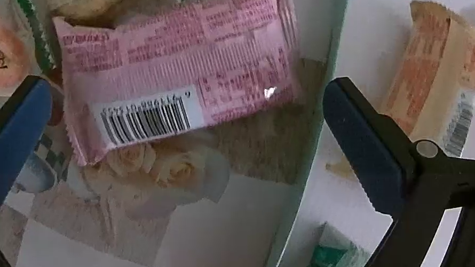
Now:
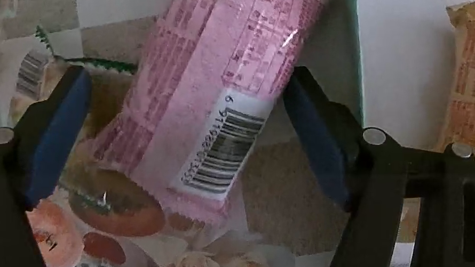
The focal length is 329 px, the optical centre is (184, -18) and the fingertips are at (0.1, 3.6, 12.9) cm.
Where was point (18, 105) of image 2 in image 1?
out of view
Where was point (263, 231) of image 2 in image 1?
[215, 132]
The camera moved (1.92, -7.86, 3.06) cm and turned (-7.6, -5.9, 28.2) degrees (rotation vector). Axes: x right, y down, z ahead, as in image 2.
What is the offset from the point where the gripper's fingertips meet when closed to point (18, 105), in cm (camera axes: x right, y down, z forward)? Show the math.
In image 1: out of view, so can't triangulate
Depth ≈ 13.3 cm
Right of the camera ≈ -7.8 cm
Down from the camera ≈ 5.8 cm
From the fingertips = (right, down, depth) − fingertips = (-7.8, 5.8, 13.3) − (0.1, 3.6, 12.9) = (-7.9, 2.2, 0.4) cm
Would closing now pinch that exact spot? no
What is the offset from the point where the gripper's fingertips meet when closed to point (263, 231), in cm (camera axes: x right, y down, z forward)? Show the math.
In image 1: (215, 132)
Lens distortion: too large to triangulate
Depth ≈ 11.1 cm
Right of the camera ≈ 3.5 cm
Down from the camera ≈ 11.0 cm
From the fingertips = (right, down, depth) − fingertips = (3.5, 11.0, 11.1) − (0.1, 3.6, 12.9) = (3.4, 7.4, -1.8) cm
Would closing now pinch that exact spot? no
